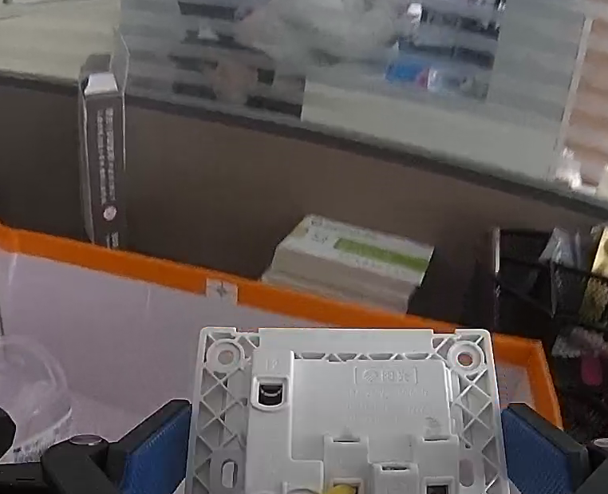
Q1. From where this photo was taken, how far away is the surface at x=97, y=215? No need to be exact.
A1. About 40 cm

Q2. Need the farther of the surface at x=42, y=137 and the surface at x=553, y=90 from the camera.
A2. The surface at x=42, y=137

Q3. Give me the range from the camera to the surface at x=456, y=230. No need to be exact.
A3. About 39 cm

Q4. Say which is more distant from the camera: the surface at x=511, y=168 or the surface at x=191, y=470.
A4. The surface at x=511, y=168

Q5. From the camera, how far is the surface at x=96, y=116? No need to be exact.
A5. About 37 cm

